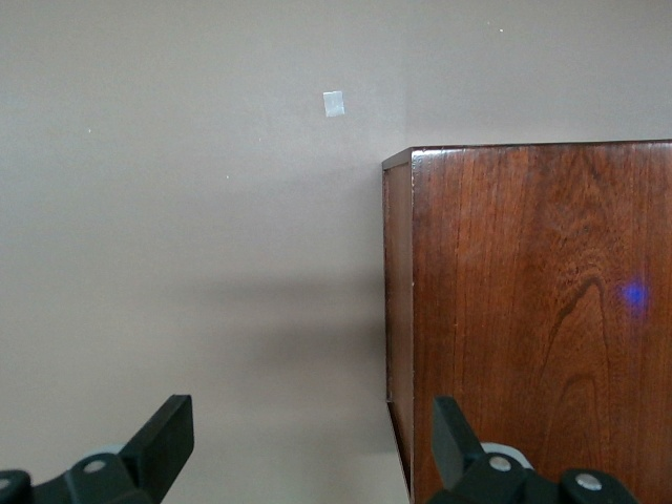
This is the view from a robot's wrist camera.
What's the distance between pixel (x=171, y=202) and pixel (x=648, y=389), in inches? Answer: 22.3 inches
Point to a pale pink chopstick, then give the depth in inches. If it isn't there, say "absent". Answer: absent
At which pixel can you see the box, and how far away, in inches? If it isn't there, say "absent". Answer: (x=536, y=316), 13.9 inches
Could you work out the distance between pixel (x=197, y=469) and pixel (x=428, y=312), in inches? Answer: 18.5 inches
